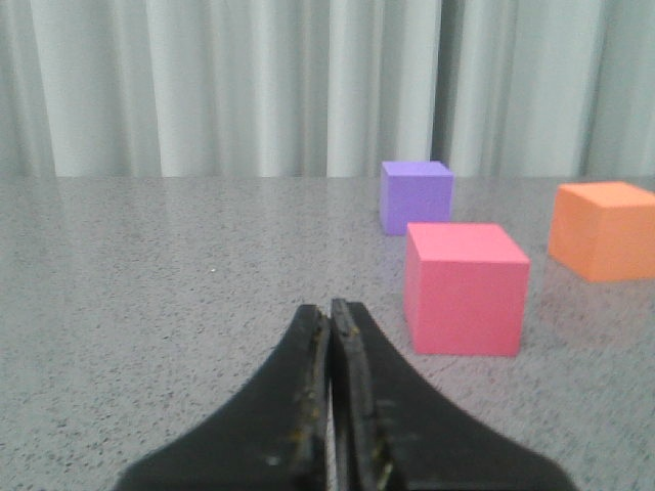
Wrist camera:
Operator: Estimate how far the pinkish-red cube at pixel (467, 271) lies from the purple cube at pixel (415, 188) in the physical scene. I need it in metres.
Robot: 0.200 m
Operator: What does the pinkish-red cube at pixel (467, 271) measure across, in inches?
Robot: 2.9 in
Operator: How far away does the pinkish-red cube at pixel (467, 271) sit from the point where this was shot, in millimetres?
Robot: 281 mm
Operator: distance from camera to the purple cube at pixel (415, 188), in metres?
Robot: 0.472 m
